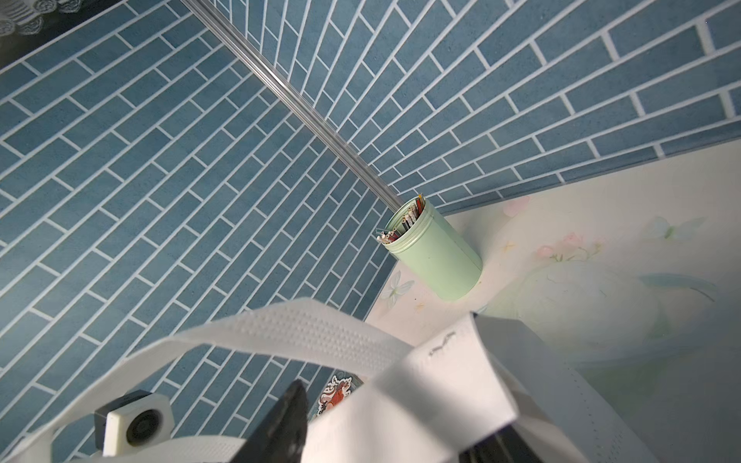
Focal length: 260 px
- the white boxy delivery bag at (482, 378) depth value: 7.7 cm
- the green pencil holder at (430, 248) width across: 9.8 cm
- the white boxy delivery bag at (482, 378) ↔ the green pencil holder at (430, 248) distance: 36.1 cm
